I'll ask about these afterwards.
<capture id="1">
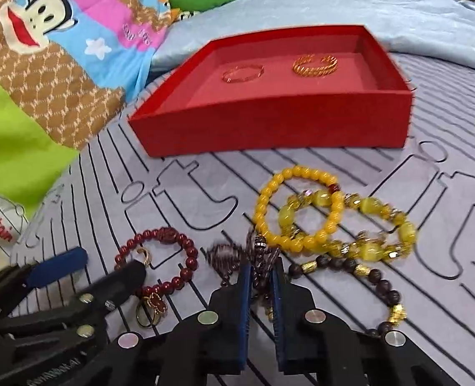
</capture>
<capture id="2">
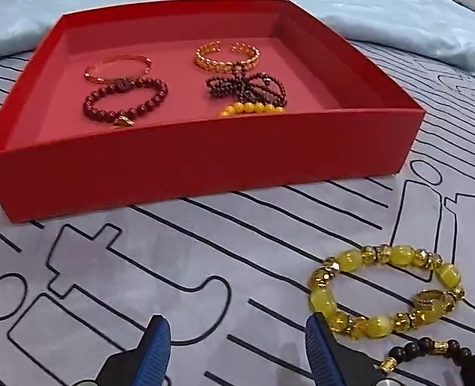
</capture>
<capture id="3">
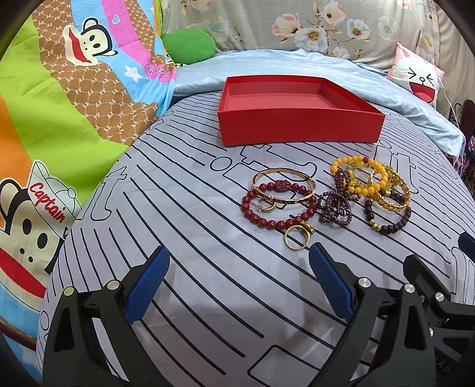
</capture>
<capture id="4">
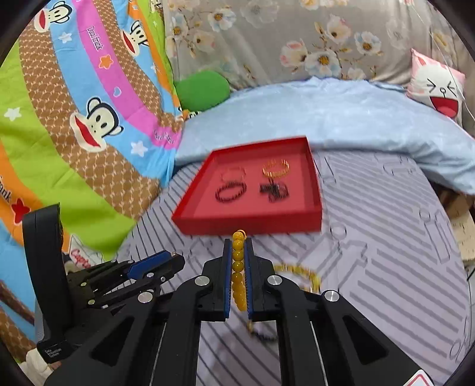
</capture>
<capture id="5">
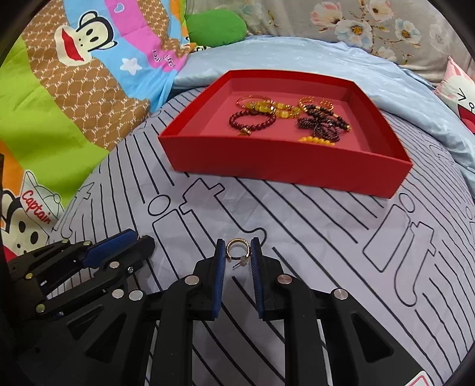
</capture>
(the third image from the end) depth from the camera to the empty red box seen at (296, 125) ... 210 millimetres
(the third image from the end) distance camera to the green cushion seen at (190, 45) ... 735 millimetres
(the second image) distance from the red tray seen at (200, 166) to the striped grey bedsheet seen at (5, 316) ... 121 millimetres
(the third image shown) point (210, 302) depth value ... 109 millimetres
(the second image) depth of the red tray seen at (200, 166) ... 174 millimetres
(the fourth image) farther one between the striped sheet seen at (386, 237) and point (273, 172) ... Point (273, 172)
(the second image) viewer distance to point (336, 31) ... 377 millimetres
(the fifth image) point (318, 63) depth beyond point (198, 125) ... 120 millimetres
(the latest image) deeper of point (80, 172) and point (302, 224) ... Point (80, 172)
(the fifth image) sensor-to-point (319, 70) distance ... 312 millimetres
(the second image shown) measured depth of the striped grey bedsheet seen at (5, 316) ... 131 millimetres
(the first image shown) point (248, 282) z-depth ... 101 millimetres
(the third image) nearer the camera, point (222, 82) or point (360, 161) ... Point (360, 161)
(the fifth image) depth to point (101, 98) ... 265 millimetres
